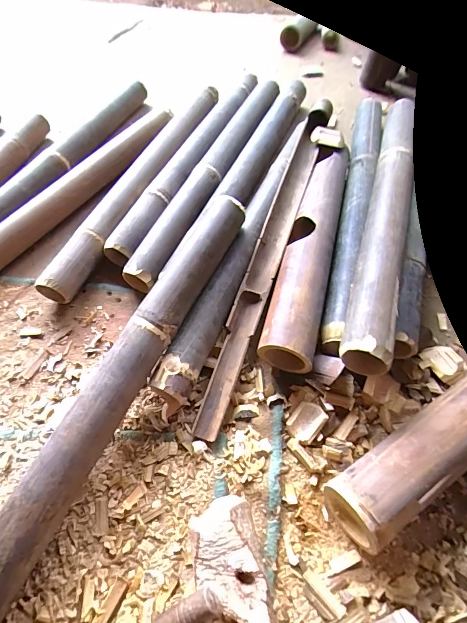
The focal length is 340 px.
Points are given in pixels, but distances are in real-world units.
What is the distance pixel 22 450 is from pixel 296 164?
0.648m

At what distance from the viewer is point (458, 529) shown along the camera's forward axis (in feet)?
1.307

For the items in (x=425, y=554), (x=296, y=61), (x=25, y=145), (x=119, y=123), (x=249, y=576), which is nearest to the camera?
(x=249, y=576)

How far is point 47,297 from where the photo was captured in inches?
23.16

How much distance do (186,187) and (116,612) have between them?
0.637 m

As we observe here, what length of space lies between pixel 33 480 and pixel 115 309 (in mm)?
279

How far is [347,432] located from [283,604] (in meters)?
0.201

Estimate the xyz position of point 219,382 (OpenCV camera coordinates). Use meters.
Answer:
(-0.020, 0.102, 0.491)

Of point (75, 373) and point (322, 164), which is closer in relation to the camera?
point (75, 373)

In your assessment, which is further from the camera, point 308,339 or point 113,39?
point 113,39

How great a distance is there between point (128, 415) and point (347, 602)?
0.338m

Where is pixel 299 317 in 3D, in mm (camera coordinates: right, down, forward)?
(90, 8, 466)

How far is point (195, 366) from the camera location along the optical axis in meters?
0.474

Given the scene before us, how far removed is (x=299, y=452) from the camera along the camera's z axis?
44.6cm

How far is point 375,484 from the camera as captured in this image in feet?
1.193

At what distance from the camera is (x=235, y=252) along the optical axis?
55.0 cm

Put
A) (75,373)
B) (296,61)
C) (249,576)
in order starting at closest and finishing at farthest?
(249,576)
(75,373)
(296,61)

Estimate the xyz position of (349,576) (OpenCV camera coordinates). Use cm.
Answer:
(12.9, 29.6, 38.3)

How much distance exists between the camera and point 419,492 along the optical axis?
359mm

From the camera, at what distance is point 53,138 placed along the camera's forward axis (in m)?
0.855

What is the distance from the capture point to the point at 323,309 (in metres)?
0.513

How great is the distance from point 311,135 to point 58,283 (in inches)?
21.23

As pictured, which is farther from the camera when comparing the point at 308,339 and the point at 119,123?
the point at 119,123
